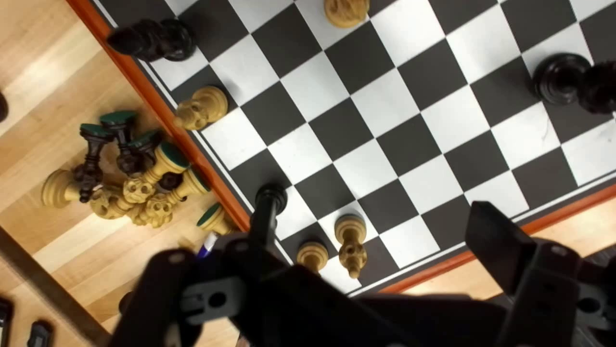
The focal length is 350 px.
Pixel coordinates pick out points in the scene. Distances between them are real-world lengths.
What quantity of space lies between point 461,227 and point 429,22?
0.554ft

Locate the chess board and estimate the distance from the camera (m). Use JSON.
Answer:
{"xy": [385, 101], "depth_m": 0.273}

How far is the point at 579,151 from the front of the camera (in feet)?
0.906

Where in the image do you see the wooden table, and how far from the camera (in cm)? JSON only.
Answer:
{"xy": [43, 28], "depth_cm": 29.0}

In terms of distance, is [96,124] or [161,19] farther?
[96,124]

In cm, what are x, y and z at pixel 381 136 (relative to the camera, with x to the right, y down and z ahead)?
(5.9, -3.0, 28.2)

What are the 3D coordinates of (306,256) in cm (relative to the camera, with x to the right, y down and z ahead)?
(-0.2, 7.2, 31.0)

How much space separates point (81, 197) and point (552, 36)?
0.394m

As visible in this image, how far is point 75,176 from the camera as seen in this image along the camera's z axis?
11.76 inches

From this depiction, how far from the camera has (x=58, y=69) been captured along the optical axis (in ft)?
0.987

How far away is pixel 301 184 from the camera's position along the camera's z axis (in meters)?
0.302

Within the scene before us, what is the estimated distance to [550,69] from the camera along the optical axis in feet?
0.808

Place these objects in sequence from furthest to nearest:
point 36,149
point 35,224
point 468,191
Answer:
point 35,224 → point 36,149 → point 468,191

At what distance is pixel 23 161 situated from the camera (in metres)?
0.333

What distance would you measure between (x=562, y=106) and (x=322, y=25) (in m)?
0.189

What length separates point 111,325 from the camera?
1.303ft

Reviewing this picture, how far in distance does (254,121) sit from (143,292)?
208 millimetres

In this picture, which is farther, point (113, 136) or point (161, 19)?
point (113, 136)

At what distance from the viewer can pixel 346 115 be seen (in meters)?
0.279
